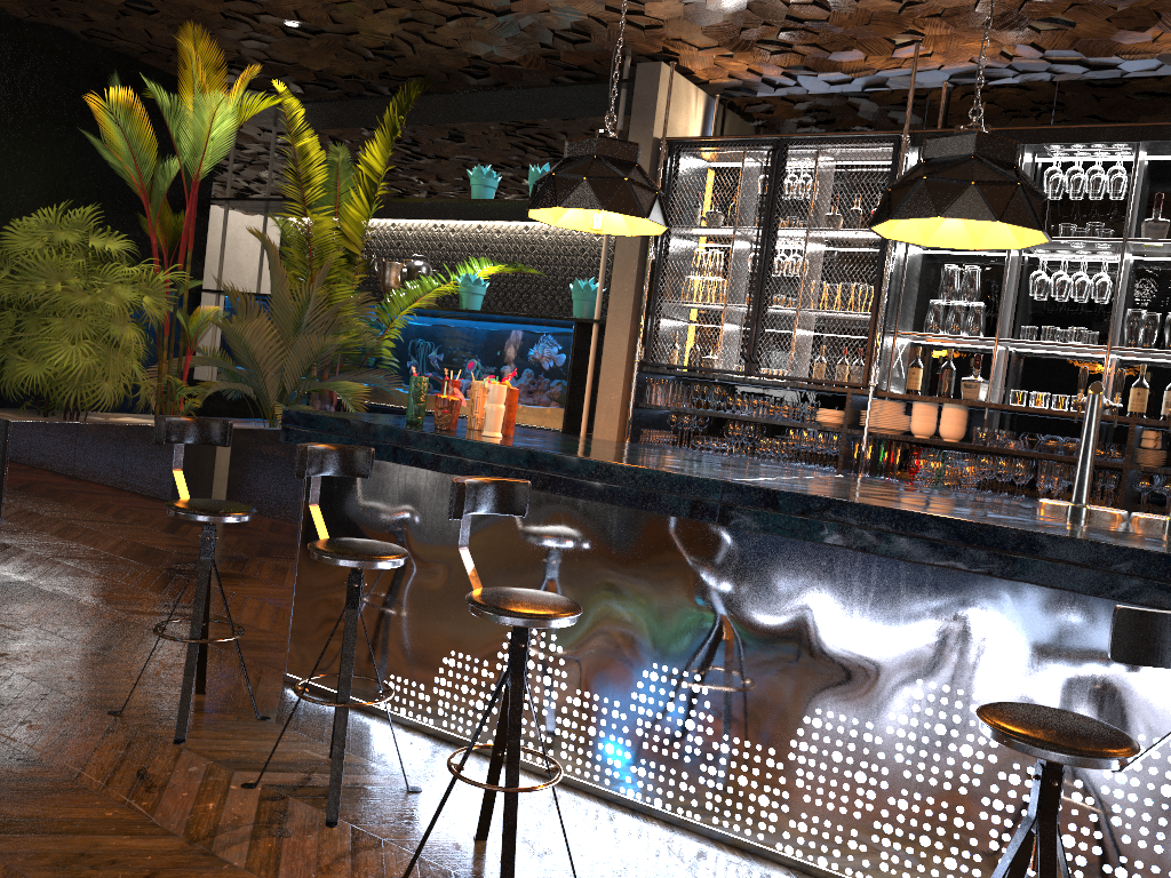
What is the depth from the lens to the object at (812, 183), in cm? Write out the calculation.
Opposite edges: (816, 162), (813, 198)
Real size across the view: about 22.9 cm
Size in pixels = sqrt((816 - 813)^2 + (198 - 162)^2) = 36 px
Focal length: about 1010 px
Depth = focal length * real size / size in pixels = 1010 * 22.9 / 36 = 642.5 cm
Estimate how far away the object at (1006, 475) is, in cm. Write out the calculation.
Opposite edges: (1006, 456), (1003, 493)
Real size across the view: about 20.6 cm
Size in pixels = sqrt((1006 - 1003)^2 + (493 - 456)^2) = 37 px
Depth = focal length * real size / size in pixels = 1010 * 20.6 / 37 = 562.3 cm
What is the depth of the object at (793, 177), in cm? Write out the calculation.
Opposite edges: (796, 160), (790, 198)
Real size across the view: about 24.0 cm
Size in pixels = sqrt((796 - 790)^2 + (198 - 160)^2) = 38 px
Depth = focal length * real size / size in pixels = 1010 * 24.0 / 38 = 637.9 cm
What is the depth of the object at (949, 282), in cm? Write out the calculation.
Opposite edges: (952, 263), (947, 301)
Real size across the view: about 22.0 cm
Size in pixels = sqrt((952 - 947)^2 + (301 - 263)^2) = 38 px
Depth = focal length * real size / size in pixels = 1010 * 22.0 / 38 = 584.7 cm
